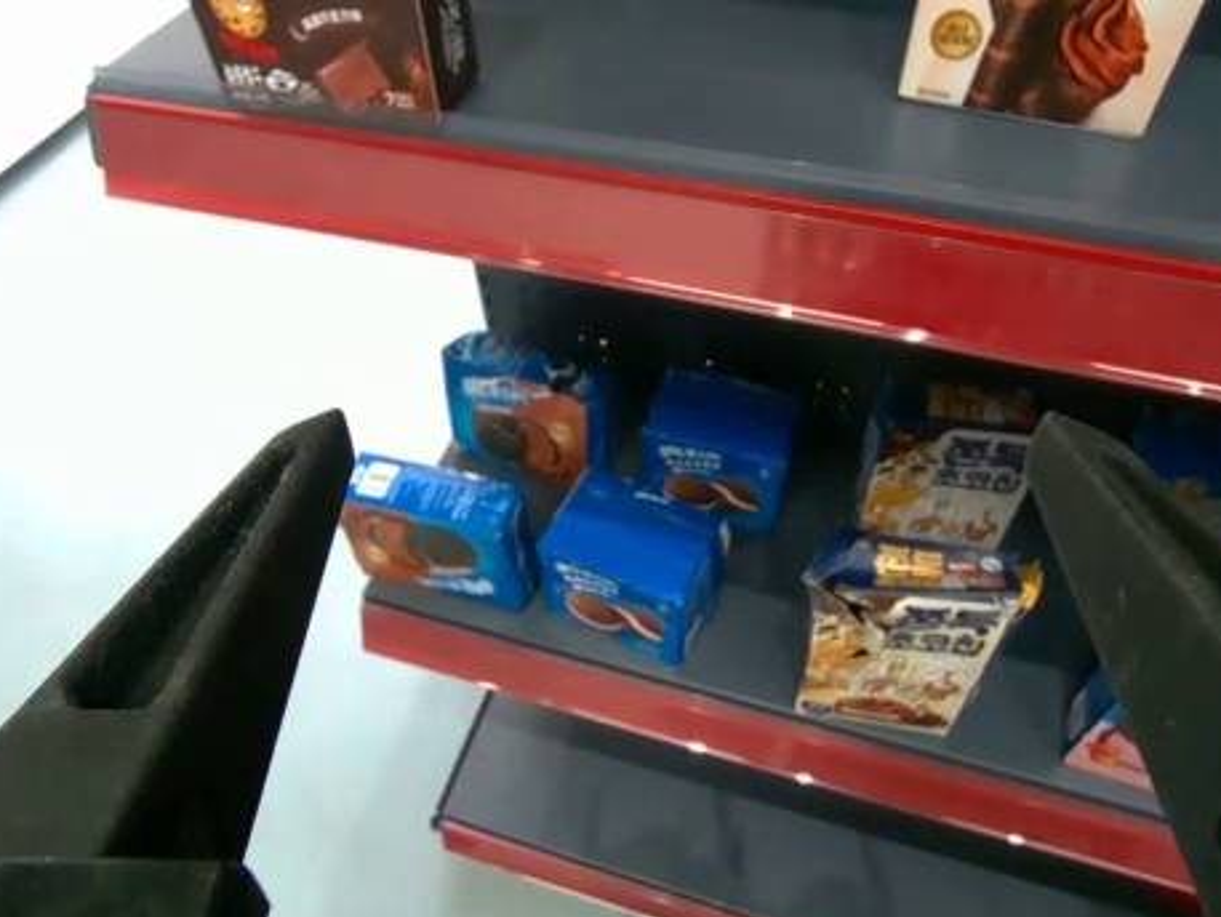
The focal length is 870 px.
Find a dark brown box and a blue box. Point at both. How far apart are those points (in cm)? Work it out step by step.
Dark brown box: at (358, 54), depth ≈ 30.2 cm
Blue box: at (723, 422), depth ≈ 66.0 cm
Difference across the image ≈ 19.7 cm
Depth difference = 66.0 - 30.2 = 35.8 cm
Distance = sqrt(difference across the image^2 + depth difference^2) = sqrt(19.7^2 + 35.8^2) = 40.9 cm
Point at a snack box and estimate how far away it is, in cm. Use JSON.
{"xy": [950, 430], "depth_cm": 56.1}
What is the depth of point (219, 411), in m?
1.622
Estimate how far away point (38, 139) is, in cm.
224.3
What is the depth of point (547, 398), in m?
0.672
